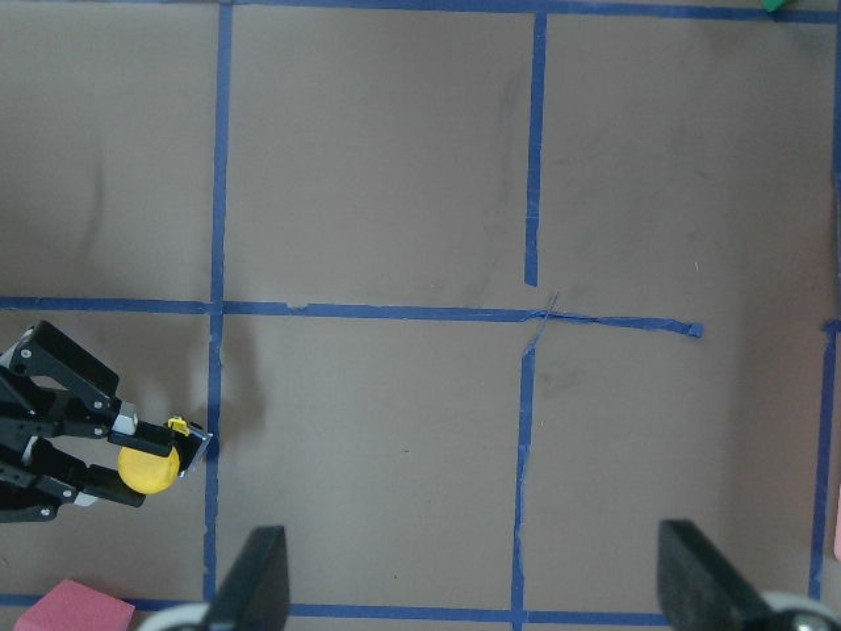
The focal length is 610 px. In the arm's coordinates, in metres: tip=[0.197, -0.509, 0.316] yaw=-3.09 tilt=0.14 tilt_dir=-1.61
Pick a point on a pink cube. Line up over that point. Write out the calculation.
Pink cube: at (71, 607)
Going straight down, the gripper lands at: (438, 404)
Gap right in the image ≈ -0.278 m
Gap up in the image ≈ -0.146 m
Image right, in the arm's axes = (cos(yaw), sin(yaw)) = (cos(-3.09), sin(-3.09)) = (-0.999, -0.052)
Image up, in the arm's axes = (-sin(yaw), cos(yaw)) = (0.052, -0.999)
Move = gap right × image right + gap up × image up = -0.278 × (-0.999, -0.052) + (-0.146) × (0.052, -0.999) = (0.270, 0.160) m
Goal = tip + move = (0.197, -0.509) + (0.270, 0.160) = (0.467, -0.349) m
Distance to move = √(0.270² + 0.160²) = 0.314 m
Lined up to begin with (within 0.02 m)? 0.314 ≥ 0.02, so no
